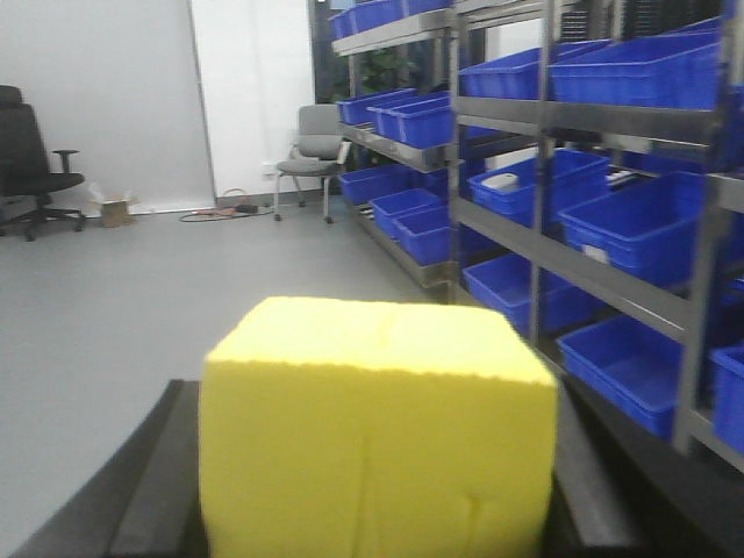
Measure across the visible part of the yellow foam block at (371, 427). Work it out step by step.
True span ≈ 4.9 cm
Edges: (199, 427), (556, 427)
Span in the image = 556 − 199 = 357 px
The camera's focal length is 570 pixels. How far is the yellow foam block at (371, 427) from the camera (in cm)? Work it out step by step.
Distance from the camera = focal length × true span / span in the image = 570 × 4.9 / 357 = 7.8 cm
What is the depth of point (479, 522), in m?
0.08
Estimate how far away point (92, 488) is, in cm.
8.0
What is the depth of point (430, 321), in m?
0.09
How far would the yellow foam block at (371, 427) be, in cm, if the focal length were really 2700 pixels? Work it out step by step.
Distance from the camera = focal length × true span / span in the image = 2700 × 4.9 / 357 = 37.1 cm
